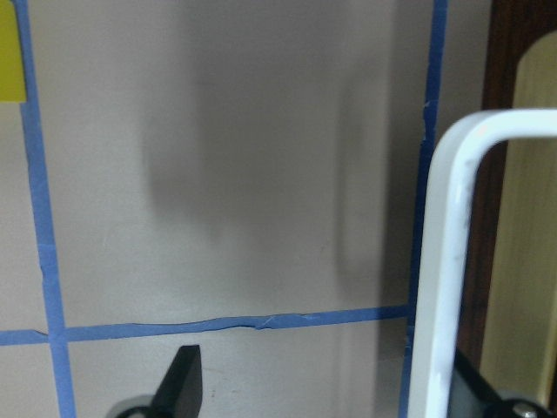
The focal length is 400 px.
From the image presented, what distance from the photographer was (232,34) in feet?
0.763

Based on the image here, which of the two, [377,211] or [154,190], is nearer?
[154,190]

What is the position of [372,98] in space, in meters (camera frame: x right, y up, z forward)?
(0.058, 0.071, 0.256)

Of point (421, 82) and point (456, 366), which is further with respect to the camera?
point (421, 82)

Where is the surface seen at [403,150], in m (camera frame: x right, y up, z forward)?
(0.081, 0.040, 0.267)

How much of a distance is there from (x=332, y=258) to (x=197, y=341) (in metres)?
0.107

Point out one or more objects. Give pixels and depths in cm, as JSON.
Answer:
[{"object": "white handle", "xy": [452, 262], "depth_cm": 14.3}]

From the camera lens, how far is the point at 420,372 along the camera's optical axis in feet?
0.487

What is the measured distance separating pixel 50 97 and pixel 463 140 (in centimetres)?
21.2

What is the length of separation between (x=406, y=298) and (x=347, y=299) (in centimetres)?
4.5

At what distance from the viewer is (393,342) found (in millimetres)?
301

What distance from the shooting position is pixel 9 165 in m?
0.227

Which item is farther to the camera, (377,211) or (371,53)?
(377,211)

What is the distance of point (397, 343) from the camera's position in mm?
301

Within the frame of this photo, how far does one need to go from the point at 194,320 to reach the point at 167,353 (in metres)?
0.030

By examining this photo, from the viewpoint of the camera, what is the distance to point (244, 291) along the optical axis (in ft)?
0.886

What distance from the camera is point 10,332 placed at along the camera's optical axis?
24.9 centimetres

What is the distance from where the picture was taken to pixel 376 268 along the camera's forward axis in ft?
0.931
